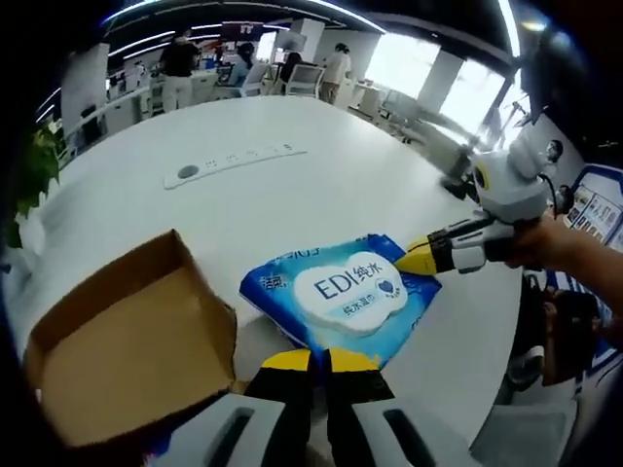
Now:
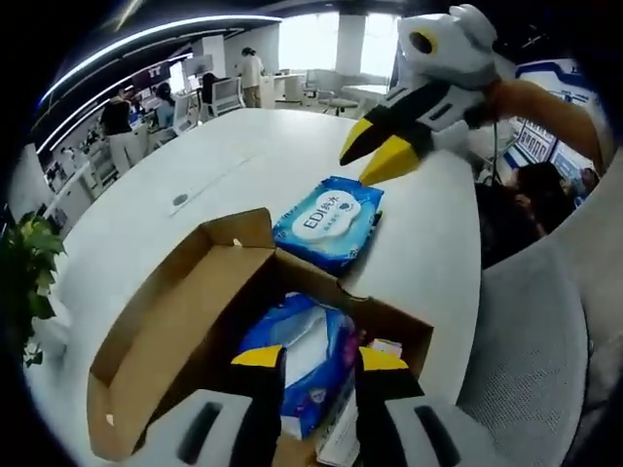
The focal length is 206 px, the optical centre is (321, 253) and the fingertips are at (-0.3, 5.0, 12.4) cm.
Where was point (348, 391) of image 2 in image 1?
out of view
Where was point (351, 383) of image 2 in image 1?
out of view
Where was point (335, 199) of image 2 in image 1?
[376, 269]
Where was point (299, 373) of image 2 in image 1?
out of view
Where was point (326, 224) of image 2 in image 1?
[351, 303]
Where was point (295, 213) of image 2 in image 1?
[311, 259]
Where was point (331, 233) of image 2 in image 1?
[350, 323]
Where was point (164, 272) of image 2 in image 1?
[114, 274]
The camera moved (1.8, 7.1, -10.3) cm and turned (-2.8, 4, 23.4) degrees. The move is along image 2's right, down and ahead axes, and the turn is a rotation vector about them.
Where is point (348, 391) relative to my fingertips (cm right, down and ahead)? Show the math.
Match in image 1: out of view, so can't triangulate
Depth ≈ 14.7 cm
Right of the camera ≈ 2.4 cm
Down from the camera ≈ 11.9 cm
Offset = (right, down, depth) - fingertips = (2.4, 11.9, 14.7) - (-0.3, 5.0, 12.4) = (2.7, 6.9, 2.3) cm
Between the fingers? no
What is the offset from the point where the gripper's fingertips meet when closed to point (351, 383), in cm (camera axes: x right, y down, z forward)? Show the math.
Match in image 1: out of view, so can't triangulate
Depth ≈ 15.6 cm
Right of the camera ≈ 2.8 cm
Down from the camera ≈ 11.6 cm
Offset = (right, down, depth) - fingertips = (2.8, 11.6, 15.6) - (-0.3, 5.0, 12.4) = (3.1, 6.6, 3.2) cm
Between the fingers? no
